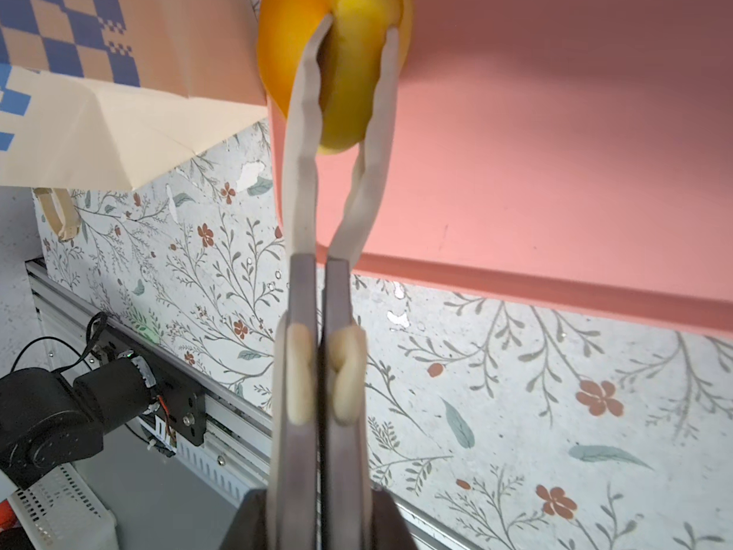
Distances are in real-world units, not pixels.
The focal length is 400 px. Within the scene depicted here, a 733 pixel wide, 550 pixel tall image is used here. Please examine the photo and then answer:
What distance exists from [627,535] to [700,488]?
0.042 m

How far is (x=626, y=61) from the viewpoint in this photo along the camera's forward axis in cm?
15.9

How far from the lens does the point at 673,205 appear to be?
163 mm

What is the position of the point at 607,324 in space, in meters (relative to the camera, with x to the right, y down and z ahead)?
(0.105, 0.021, 0.188)

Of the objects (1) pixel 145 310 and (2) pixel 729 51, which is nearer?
(2) pixel 729 51

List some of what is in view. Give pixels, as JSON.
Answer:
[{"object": "round bun", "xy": [333, 84]}]

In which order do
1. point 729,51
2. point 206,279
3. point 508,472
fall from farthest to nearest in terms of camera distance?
point 206,279 > point 508,472 > point 729,51

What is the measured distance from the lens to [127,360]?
1.284ft

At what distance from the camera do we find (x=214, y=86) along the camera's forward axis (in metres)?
0.195

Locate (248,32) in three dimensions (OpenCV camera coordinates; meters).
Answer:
(-0.070, -0.132, 0.228)

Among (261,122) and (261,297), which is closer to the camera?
(261,122)

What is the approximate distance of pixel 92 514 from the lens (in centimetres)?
59.5

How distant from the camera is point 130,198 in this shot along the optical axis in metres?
0.355

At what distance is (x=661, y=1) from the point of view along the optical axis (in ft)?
0.496

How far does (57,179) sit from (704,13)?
1.056 feet

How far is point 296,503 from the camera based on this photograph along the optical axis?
0.066 m

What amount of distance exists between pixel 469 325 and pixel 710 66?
0.422 feet

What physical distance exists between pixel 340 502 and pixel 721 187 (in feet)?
0.555
